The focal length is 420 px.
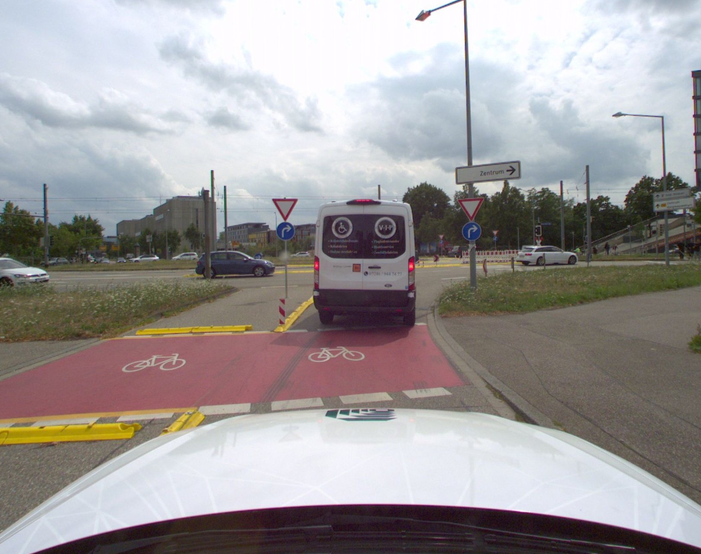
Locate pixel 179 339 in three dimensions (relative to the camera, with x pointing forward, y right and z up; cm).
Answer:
(734, -293, -104)

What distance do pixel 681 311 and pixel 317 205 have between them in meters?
8.09

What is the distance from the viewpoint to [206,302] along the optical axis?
12789 mm

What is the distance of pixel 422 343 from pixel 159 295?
732 centimetres

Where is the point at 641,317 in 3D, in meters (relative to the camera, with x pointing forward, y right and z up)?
(8.46, 5.83, -0.79)

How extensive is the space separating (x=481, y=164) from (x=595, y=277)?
8.93 m

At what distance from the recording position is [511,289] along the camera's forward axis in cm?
1372

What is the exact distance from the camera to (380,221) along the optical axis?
25.9ft

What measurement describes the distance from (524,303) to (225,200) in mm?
42298

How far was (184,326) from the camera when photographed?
348 inches

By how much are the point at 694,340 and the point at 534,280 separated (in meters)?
11.2

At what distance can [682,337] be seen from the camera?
6.43 m

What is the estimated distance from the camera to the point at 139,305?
33.0 feet

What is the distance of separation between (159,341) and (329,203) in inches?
151

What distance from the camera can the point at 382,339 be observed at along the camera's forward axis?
7.34m

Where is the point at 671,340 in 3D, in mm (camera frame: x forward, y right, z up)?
(6248, 4743, -911)

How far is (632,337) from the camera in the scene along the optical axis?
668 centimetres

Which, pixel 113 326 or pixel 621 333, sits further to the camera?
pixel 113 326

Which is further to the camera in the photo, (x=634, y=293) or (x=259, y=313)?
(x=634, y=293)

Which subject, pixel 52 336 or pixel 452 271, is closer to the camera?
pixel 52 336

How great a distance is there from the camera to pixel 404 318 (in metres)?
8.57

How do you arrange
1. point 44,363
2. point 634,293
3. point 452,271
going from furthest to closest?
1. point 452,271
2. point 634,293
3. point 44,363

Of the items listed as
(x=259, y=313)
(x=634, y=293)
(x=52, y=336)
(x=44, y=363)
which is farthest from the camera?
(x=634, y=293)
